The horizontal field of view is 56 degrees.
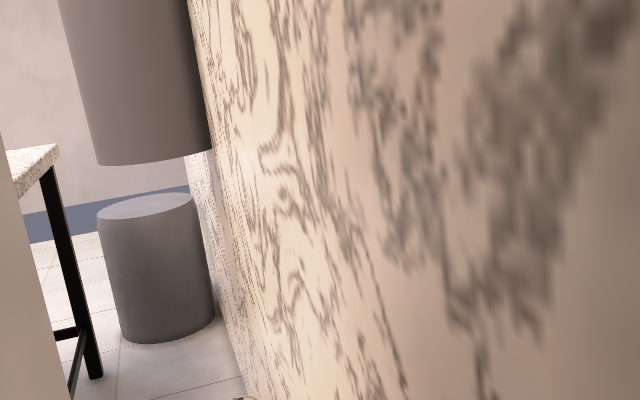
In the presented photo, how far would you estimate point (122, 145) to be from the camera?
1.35 m

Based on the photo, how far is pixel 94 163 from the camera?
5141mm

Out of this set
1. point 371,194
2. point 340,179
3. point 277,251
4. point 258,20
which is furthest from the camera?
point 277,251

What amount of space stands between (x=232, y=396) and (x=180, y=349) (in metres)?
0.45

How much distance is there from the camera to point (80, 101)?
5010 millimetres

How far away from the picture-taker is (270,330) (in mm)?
1014

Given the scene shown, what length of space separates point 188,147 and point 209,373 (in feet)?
3.39

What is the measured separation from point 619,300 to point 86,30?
1.32m

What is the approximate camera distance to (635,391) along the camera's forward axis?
0.17 meters

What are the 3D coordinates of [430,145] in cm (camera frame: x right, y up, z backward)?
(5.1, 2.5, -27.7)

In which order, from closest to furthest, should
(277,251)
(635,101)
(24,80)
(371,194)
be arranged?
1. (635,101)
2. (371,194)
3. (277,251)
4. (24,80)

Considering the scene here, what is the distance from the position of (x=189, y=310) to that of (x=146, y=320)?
0.550ft

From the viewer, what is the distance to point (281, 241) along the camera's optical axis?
0.73 m

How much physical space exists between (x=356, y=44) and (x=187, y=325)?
2214 millimetres

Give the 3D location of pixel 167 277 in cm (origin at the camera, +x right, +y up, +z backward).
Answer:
(-59.0, -30.0, -233.5)

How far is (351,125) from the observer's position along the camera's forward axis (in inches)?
15.08

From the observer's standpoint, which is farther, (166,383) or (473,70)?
(166,383)

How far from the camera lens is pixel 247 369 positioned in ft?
5.70

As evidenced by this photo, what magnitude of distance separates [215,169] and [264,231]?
0.66 m

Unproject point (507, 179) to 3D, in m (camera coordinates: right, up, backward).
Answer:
(0.068, 0.007, -0.220)

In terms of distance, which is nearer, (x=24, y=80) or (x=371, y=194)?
(x=371, y=194)

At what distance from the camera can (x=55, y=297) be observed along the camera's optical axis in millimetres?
3043

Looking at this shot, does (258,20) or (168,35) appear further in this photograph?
(168,35)
